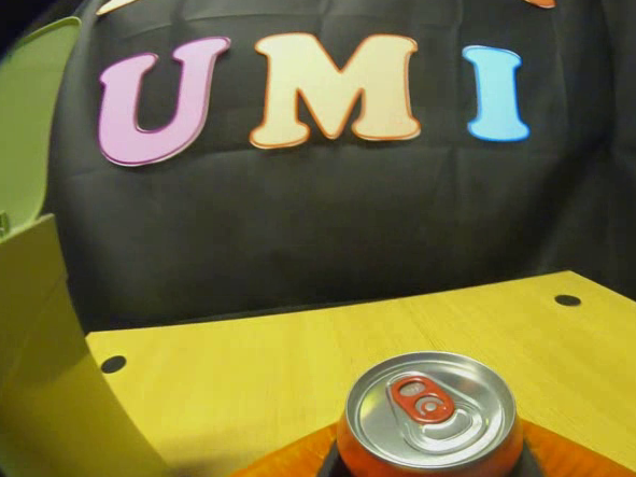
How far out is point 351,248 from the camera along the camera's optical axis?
27.58 inches

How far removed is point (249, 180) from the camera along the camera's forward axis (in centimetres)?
65.5

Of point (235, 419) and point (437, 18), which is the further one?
point (437, 18)

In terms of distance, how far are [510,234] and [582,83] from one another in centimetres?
52.2

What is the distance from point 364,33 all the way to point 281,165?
370mm

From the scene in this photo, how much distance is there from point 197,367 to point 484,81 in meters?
0.83

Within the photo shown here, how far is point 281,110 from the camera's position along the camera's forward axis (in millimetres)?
635

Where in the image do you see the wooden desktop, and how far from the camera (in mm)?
(630, 389), 235 mm

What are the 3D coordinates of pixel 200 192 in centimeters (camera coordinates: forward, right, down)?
(64.8, -23.9, -10.5)

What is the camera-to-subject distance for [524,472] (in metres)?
0.07

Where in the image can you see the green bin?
[17,368]

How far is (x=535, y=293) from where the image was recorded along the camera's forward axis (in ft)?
1.77

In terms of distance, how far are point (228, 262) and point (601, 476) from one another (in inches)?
27.01

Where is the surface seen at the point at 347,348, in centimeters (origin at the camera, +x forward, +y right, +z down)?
(46.4, 3.5, 17.7)

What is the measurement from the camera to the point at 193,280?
0.68 metres

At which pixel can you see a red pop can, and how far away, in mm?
(430, 426), 77 mm

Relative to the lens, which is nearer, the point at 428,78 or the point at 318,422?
the point at 318,422

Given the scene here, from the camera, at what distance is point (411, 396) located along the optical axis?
0.290 feet

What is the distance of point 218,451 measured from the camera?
28.8 centimetres
